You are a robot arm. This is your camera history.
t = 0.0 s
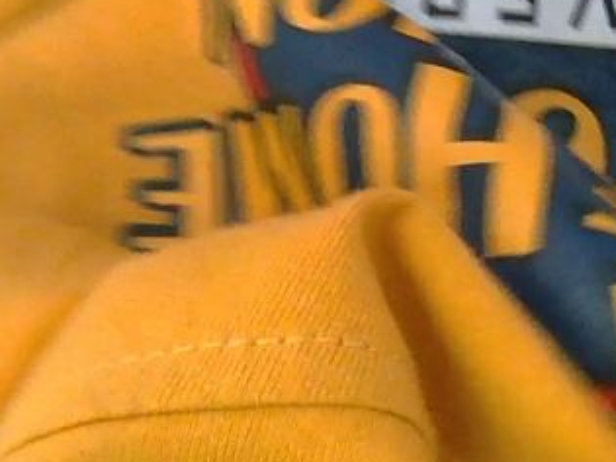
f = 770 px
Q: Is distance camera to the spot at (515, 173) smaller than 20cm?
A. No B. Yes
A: B
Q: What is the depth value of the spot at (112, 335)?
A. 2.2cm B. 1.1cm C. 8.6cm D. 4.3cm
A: C
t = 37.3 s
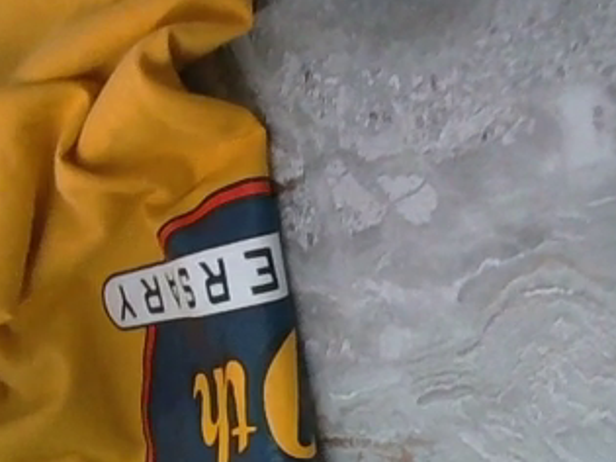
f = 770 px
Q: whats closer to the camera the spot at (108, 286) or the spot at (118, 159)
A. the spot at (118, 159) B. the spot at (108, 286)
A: A
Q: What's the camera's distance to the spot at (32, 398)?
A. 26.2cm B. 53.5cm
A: A
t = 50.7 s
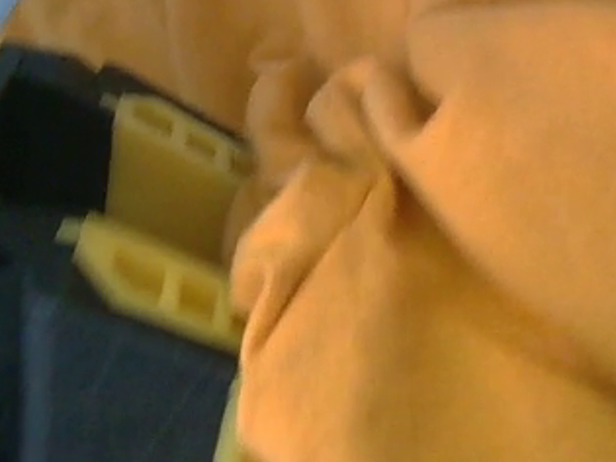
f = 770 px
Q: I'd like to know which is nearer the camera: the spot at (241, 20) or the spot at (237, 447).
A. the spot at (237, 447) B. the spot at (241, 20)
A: A
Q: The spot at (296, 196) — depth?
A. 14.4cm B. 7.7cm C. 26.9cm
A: A
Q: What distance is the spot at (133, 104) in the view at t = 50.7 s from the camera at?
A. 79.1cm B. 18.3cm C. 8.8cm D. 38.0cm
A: B
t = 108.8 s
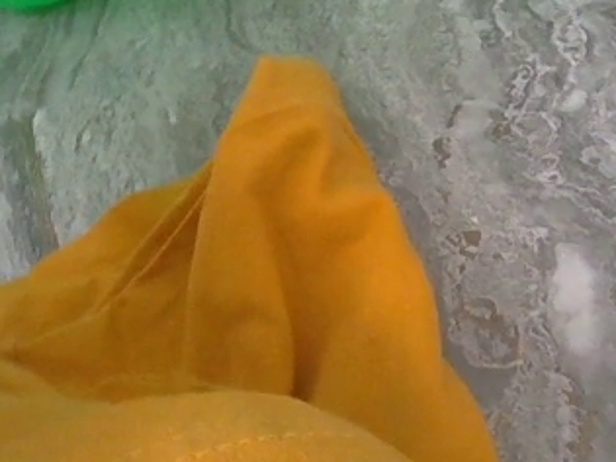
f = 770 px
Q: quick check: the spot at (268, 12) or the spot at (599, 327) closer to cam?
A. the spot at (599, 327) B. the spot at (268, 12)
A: A
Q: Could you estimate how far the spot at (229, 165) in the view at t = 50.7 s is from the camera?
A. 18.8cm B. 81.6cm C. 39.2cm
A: A
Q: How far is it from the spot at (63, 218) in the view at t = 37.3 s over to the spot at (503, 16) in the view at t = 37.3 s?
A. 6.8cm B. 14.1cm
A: B
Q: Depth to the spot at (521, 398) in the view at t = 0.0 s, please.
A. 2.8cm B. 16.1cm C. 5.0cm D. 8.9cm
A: D
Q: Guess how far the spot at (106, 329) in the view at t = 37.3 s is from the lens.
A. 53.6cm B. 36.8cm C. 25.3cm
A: C
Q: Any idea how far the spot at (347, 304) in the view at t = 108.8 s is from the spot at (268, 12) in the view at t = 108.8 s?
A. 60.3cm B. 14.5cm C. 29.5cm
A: B
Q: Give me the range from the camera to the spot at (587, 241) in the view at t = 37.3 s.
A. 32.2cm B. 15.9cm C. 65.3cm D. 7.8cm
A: B
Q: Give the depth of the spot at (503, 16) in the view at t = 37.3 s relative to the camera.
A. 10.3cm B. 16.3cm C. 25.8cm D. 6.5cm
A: B
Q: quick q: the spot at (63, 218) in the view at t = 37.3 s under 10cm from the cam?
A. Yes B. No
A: B
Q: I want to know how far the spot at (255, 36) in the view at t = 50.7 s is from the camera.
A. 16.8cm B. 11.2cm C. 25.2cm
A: C
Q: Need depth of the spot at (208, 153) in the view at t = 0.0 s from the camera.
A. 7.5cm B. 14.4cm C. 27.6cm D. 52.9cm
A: B
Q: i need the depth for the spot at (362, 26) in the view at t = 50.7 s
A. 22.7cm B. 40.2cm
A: A
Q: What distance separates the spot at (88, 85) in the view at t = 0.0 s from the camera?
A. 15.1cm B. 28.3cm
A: A
